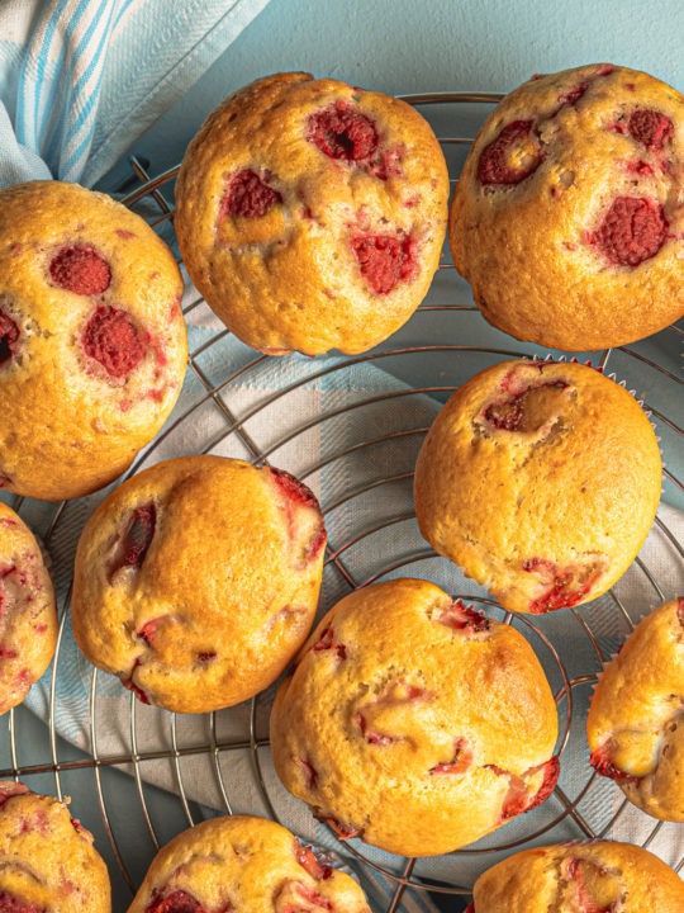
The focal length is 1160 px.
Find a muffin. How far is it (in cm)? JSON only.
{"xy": [416, 722], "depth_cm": 29.3}
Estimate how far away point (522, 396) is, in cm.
30.9
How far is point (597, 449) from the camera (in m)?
0.296
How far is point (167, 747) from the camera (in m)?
0.347
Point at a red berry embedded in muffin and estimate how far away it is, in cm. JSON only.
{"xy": [631, 231], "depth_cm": 29.0}
